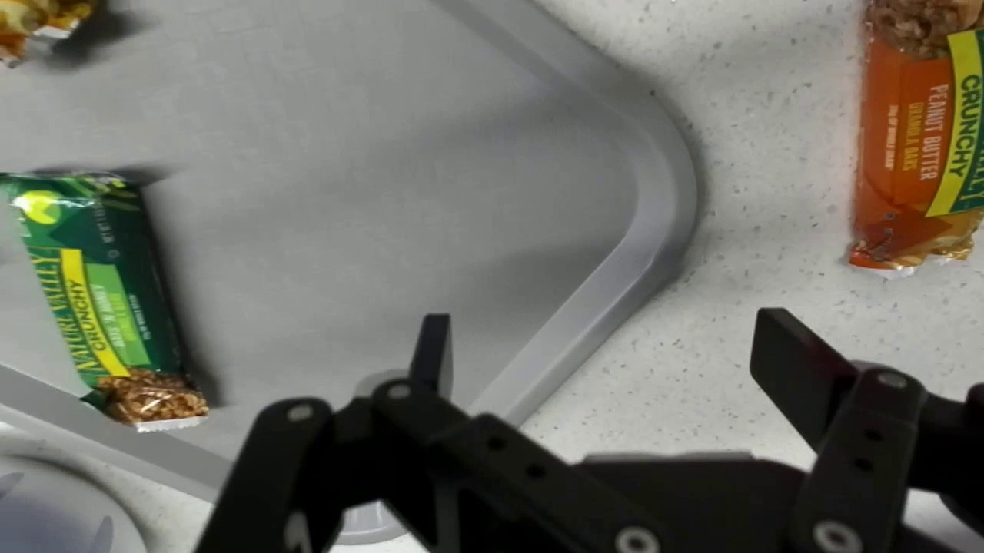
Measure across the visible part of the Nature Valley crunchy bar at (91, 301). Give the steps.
Actual size ≈ 4.6 cm
Edges: (54, 316), (159, 275)
Size in pixels = √((159 - 54)² + (316 - 275)²) = 113 px
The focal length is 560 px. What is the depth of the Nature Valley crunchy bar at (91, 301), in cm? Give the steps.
Depth = focal length × actual size / size in pixels = 560 × 4.6 / 113 = 22.8 cm
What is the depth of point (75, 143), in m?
0.22
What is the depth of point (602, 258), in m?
0.25
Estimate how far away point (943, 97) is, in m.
0.19
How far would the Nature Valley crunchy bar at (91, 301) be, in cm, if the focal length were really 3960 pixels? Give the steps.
Depth = focal length × actual size / size in pixels = 3960 × 4.6 / 113 = 161.2 cm
